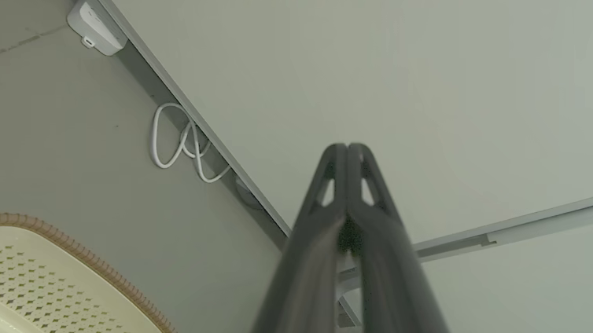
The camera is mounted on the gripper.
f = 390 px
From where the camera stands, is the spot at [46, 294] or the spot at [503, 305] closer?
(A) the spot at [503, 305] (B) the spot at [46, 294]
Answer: (B)
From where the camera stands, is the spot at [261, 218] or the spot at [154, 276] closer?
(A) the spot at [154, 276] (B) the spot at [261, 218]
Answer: (A)
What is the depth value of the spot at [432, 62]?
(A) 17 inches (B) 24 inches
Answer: (B)
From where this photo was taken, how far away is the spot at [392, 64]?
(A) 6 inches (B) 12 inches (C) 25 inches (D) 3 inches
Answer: (C)
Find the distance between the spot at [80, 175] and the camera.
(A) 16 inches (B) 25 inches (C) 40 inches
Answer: (B)
